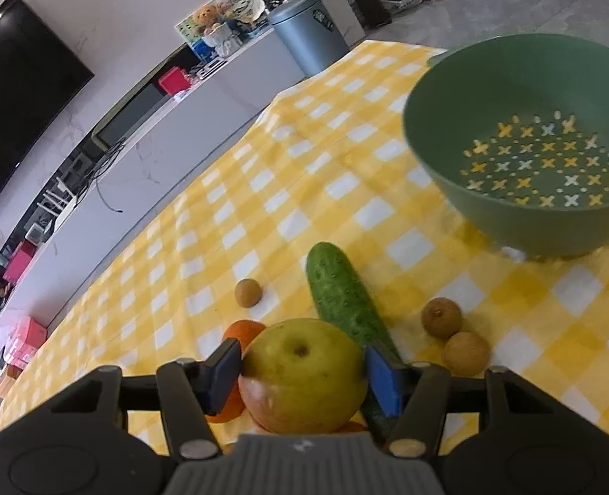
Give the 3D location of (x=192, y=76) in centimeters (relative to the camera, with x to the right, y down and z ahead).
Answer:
(-55.0, -84.9, 156.4)

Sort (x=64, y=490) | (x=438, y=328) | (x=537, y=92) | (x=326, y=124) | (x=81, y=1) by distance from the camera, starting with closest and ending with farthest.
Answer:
(x=64, y=490) < (x=438, y=328) < (x=537, y=92) < (x=326, y=124) < (x=81, y=1)

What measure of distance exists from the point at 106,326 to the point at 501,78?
1.794 feet

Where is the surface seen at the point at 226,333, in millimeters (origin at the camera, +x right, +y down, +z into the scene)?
(-57, 63, 254)

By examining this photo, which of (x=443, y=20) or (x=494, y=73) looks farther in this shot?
(x=443, y=20)

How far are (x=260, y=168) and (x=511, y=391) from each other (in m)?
0.411

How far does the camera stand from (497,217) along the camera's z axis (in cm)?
16.4

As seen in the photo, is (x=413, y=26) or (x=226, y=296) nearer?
(x=226, y=296)

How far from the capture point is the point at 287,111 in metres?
0.504

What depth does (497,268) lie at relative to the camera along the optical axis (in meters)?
0.213

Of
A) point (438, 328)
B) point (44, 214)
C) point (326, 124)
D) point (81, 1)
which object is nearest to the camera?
point (438, 328)

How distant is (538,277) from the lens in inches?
7.61

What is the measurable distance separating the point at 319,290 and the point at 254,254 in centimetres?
13.3

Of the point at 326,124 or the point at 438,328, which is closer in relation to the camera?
the point at 438,328

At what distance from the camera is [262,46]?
1.437m

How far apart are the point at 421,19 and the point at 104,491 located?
1967 millimetres

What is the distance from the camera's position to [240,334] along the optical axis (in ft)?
0.819

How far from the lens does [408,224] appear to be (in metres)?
0.274

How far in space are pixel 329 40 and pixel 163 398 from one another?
5.164ft

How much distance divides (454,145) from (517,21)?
1454 millimetres

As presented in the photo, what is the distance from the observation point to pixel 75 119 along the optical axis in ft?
4.797

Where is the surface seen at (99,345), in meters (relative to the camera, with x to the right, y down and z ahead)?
(-0.284, 0.132, 0.422)

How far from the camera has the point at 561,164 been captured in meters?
0.226
